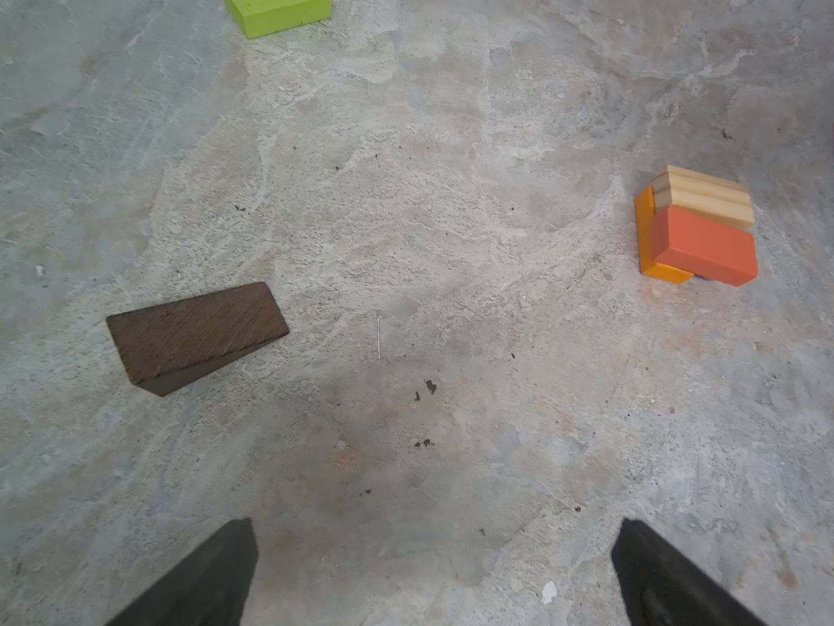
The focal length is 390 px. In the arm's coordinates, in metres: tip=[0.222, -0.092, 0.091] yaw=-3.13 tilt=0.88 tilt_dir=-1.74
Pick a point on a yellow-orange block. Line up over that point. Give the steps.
Yellow-orange block: pixel (645, 231)
Spot straight below the gripper: (390, 519)
Error right in the picture ≈ 0.160 m
Error up in the picture ≈ 0.156 m
Picture right, in the arm's axes = (cos(yaw), sin(yaw)) = (cos(-3.13), sin(-3.13)) = (-1.000, -0.012)
Picture up, in the arm's axes = (-sin(yaw), cos(yaw)) = (0.012, -1.000)
Move = error right * picture right + error up * picture up = 0.160 * (-1.000, -0.012) + 0.156 * (0.012, -1.000) = (-0.158, -0.158) m
Goal = tip + move = (0.222, -0.092) + (-0.158, -0.158) = (0.064, -0.250) m
Length of the move = sqrt((-0.158)^2 + (-0.158)^2) = 0.223 m
Already lined up (within 0.02 m)? 0.223 >= 0.02, so no
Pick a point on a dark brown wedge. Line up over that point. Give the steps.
Dark brown wedge: pixel (195, 334)
Spot straight below the gripper: (390, 519)
Error right in the picture ≈ -0.089 m
Error up in the picture ≈ 0.070 m
Picture right, in the arm's axes = (cos(yaw), sin(yaw)) = (cos(-3.13), sin(-3.13)) = (-1.000, -0.012)
Picture up, in the arm's axes = (-sin(yaw), cos(yaw)) = (0.012, -1.000)
Move = error right * picture right + error up * picture up = -0.089 * (-1.000, -0.012) + 0.070 * (0.012, -1.000) = (0.090, -0.069) m
Goal = tip + move = (0.222, -0.092) + (0.090, -0.069) = (0.312, -0.161) m
Length of the move = sqrt(0.090^2 + (-0.069)^2) = 0.113 m
Already lined up (within 0.02 m)? 0.113 >= 0.02, so no
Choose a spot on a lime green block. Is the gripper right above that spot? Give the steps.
Lime green block: pixel (275, 0)
Spot straight below the gripper: (390, 519)
Error right in the picture ≈ -0.086 m
Error up in the picture ≈ 0.278 m
Picture right, in the arm's axes = (cos(yaw), sin(yaw)) = (cos(-3.13), sin(-3.13)) = (-1.000, -0.012)
Picture up, in the arm's axes = (-sin(yaw), cos(yaw)) = (0.012, -1.000)
Move = error right * picture right + error up * picture up = -0.086 * (-1.000, -0.012) + 0.278 * (0.012, -1.000) = (0.089, -0.277) m
Goal = tip + move = (0.222, -0.092) + (0.089, -0.277) = (0.311, -0.369) m
Length of the move = sqrt(0.089^2 + (-0.277)^2) = 0.291 m
Lined up (within 0.02 m)? 0.291 >= 0.02, so no
